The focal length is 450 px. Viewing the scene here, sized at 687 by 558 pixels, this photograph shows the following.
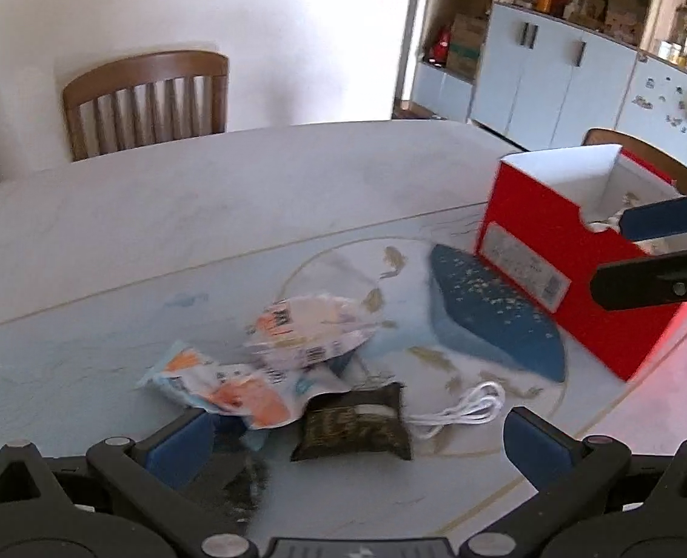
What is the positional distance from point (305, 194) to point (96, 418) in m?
0.339

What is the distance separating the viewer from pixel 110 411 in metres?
0.269

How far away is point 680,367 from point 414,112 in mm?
3113

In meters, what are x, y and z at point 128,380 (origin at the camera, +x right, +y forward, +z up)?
(-0.153, 0.291, -0.070)

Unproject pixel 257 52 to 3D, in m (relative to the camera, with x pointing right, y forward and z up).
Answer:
(-0.253, 1.186, 0.659)

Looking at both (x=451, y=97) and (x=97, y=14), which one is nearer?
(x=97, y=14)

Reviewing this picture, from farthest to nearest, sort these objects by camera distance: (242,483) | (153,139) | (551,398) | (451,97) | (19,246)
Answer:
1. (451,97)
2. (153,139)
3. (19,246)
4. (551,398)
5. (242,483)

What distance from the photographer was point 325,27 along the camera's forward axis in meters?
1.226

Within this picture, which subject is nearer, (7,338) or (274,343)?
(274,343)

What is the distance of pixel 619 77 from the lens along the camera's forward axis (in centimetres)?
177.0

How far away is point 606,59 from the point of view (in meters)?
1.801

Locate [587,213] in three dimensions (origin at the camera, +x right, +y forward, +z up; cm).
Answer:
(34.1, 56.6, 9.6)

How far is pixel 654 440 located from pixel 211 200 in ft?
1.625

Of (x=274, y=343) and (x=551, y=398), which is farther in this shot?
(x=551, y=398)

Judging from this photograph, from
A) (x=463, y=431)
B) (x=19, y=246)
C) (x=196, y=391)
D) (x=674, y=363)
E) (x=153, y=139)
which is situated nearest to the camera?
(x=196, y=391)

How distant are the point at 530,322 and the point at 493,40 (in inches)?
103.01

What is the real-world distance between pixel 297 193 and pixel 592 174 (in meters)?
0.374

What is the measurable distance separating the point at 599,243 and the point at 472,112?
2714 millimetres

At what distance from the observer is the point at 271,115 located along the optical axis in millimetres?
1334

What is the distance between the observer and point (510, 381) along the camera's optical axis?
326mm

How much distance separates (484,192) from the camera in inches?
22.89

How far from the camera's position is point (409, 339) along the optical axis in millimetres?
353

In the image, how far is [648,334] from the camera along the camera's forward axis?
30.5 cm
